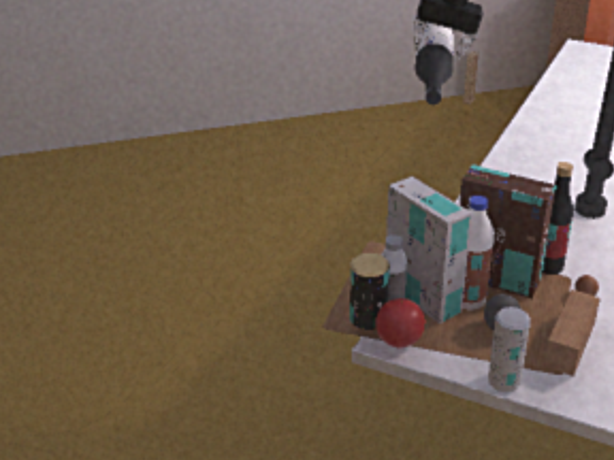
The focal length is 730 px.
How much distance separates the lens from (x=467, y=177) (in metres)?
1.299

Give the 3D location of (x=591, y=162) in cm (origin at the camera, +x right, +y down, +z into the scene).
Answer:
(61.4, -14.0, 150.7)

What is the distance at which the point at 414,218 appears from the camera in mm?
1260

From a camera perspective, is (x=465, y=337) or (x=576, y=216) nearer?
(x=465, y=337)

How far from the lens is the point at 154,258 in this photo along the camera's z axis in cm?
269.4

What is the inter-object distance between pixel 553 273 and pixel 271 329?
1.138 meters

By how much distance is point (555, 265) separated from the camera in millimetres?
1392

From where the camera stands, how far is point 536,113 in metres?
2.048

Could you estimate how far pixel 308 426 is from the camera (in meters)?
2.030

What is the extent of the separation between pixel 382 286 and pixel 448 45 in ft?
1.678

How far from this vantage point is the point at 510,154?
1.837 m

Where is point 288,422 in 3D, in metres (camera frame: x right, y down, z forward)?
(-0.037, 0.504, 2.047)

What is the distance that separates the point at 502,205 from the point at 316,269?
54.02 inches

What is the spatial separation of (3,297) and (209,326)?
67.3cm

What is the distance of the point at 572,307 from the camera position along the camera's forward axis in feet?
4.043

